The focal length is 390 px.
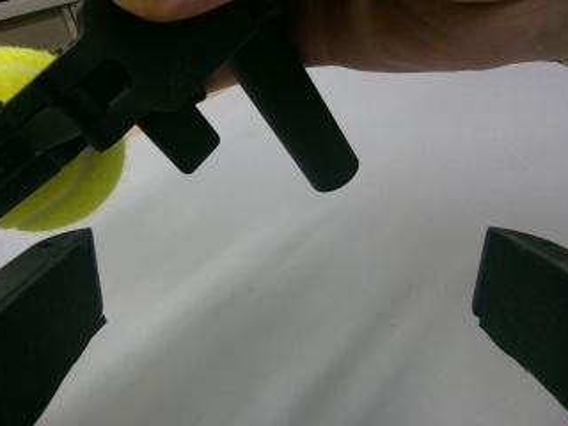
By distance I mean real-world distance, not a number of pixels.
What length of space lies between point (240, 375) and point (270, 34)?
16.9 cm

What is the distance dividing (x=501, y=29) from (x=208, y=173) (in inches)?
11.44

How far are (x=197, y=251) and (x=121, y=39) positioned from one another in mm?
215

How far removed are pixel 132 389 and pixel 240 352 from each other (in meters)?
0.062

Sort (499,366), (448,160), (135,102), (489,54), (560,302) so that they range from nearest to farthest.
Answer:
(560,302)
(135,102)
(489,54)
(499,366)
(448,160)

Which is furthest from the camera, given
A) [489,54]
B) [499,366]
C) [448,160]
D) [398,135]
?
[398,135]

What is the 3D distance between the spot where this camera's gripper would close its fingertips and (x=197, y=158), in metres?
0.044

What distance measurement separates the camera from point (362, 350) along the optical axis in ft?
0.710

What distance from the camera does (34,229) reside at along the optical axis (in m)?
0.134

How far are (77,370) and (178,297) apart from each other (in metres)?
0.072

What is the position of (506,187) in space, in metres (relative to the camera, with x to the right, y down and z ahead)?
(0.179, -0.021, 0.324)

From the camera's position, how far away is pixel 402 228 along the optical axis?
0.963 ft

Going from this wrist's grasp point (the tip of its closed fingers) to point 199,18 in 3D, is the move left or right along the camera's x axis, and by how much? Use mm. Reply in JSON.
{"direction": "left", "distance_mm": 22}

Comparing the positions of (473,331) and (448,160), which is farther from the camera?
(448,160)

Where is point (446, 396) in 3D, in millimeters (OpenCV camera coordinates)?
(79, 90, 194)

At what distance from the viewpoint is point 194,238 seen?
0.299m

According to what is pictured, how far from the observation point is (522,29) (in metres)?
0.117

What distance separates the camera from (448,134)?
1.309 ft

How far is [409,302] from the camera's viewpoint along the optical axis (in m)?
0.240

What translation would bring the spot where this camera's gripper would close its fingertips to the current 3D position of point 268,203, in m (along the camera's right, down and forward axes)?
(-0.015, -0.016, 0.214)

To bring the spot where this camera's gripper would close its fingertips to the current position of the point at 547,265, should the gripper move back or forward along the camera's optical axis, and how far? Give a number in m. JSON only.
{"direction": "back", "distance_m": 0.040}

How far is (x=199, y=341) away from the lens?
225 mm

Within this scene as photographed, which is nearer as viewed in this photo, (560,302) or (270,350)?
(560,302)

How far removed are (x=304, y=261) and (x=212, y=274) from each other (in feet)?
0.214

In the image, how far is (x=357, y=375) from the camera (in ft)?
0.672

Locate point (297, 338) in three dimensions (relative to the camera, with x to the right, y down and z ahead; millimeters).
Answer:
(7, 72, 224)

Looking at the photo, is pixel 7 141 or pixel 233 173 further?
pixel 233 173
